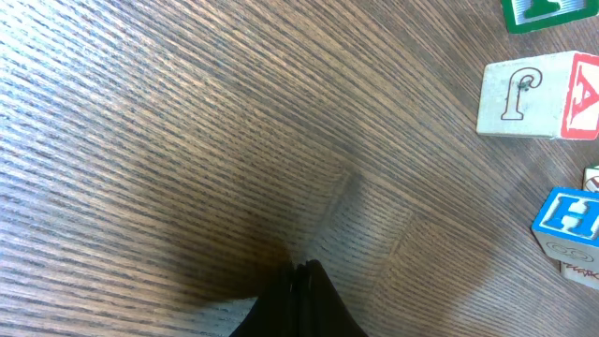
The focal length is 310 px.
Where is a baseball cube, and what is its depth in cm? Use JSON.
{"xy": [539, 96], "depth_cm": 11.0}
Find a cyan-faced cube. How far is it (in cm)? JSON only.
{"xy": [566, 221], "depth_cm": 15.6}
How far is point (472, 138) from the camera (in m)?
0.132
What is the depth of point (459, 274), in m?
0.143
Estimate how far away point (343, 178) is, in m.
0.105
